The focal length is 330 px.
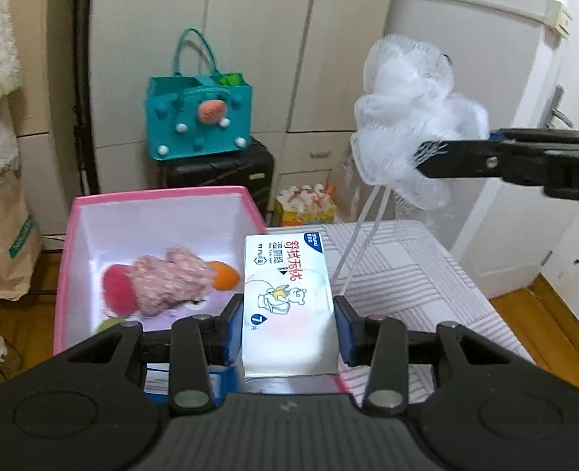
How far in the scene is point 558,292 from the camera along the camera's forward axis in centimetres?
138.9

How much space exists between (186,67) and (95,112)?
0.314m

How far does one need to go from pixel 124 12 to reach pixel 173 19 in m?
0.152

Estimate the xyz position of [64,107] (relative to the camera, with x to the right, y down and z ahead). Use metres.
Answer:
(-0.815, -0.455, 0.934)

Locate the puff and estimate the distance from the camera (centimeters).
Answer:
[412, 111], 13.9 centimeters

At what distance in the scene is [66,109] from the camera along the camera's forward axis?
0.952m

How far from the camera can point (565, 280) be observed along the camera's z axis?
4.426 ft

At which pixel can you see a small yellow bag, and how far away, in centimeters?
(309, 209), 137.0 centimeters

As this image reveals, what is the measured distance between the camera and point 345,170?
1.381 m

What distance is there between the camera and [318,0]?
0.914 m

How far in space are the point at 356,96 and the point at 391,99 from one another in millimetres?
1240

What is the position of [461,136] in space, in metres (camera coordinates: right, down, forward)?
(0.086, -0.048, 0.144)

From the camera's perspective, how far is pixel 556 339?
1278mm

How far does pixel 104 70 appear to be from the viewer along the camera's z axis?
0.765 m

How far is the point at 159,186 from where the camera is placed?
94.3 centimetres

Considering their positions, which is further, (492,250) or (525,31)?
(492,250)

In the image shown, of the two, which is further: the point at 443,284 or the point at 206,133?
the point at 206,133

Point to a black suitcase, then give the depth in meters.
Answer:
(216, 169), 0.922 meters

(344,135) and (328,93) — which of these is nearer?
(328,93)

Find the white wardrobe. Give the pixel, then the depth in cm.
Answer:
[265, 40], 94.3 cm

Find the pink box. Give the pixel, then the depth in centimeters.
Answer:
(74,235), 29.3 centimeters

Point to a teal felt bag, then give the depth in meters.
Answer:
[198, 120], 0.835 meters

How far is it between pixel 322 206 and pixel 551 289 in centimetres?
141.4
